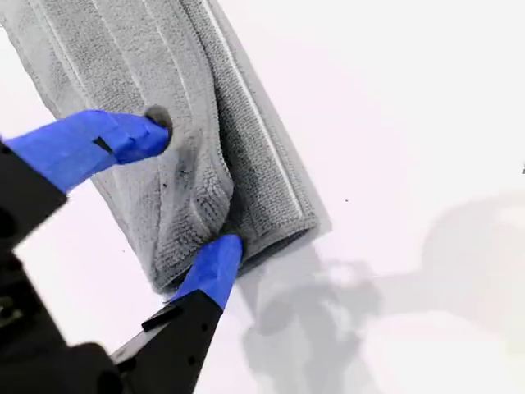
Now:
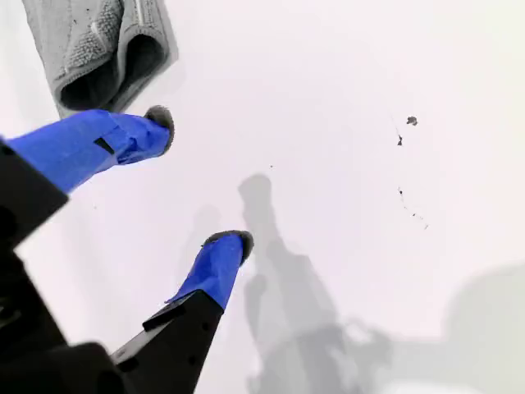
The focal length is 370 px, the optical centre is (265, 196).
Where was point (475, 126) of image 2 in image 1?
out of view
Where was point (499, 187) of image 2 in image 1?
out of view
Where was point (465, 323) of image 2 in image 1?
out of view
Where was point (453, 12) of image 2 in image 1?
out of view
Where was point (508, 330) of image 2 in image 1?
out of view
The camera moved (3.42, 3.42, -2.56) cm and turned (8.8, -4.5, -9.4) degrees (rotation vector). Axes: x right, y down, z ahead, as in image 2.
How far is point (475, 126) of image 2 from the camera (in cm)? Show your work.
Match in image 1: out of view, so can't triangulate
Depth ≈ 14.5 cm
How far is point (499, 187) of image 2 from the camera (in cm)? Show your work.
Match in image 1: out of view, so can't triangulate
Depth ≈ 14.0 cm
